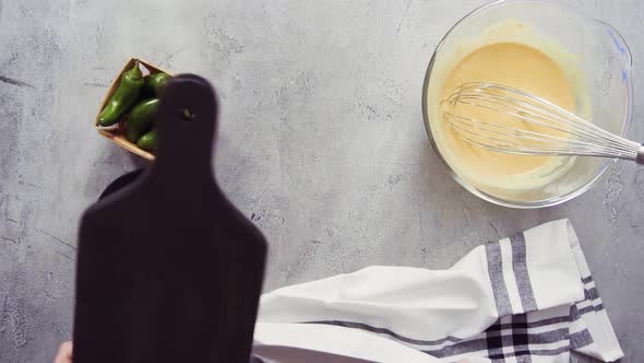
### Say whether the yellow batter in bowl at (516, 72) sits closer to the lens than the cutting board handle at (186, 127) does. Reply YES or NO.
NO

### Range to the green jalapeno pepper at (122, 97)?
around 124.8 centimetres

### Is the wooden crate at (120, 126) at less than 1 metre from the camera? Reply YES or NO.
NO

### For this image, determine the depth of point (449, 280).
around 128.2 centimetres

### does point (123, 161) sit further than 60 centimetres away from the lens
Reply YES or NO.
YES

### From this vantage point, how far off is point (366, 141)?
around 132.4 centimetres

